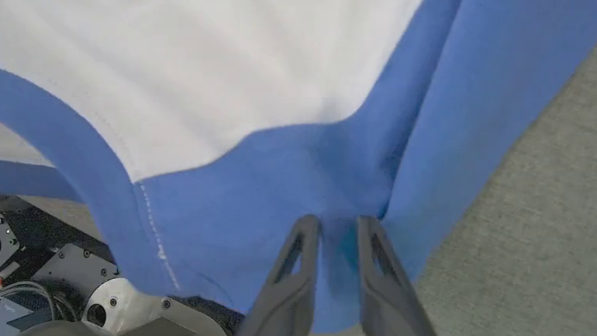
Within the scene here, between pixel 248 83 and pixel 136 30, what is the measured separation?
0.134 ft

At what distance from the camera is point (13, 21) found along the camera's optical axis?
0.144 meters

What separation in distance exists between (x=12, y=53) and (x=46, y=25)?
18mm

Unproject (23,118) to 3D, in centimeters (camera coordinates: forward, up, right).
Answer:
(14.3, 1.7, -9.7)

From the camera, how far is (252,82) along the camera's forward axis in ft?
0.395

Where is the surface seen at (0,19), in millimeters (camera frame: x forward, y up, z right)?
(145, 53, -107)

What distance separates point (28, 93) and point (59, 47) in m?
0.020

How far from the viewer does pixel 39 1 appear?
139mm

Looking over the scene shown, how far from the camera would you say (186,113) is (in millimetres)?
126

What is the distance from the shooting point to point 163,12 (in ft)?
0.411

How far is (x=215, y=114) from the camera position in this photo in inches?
4.89

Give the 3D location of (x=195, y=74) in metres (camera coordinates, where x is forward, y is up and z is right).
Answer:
(0.124, 0.029, -0.032)

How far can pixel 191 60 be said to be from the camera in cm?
12.4

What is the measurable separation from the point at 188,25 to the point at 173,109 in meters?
0.026

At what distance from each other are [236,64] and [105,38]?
46 mm

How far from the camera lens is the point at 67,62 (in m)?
0.138

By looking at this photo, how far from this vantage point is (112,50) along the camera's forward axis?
5.17 inches
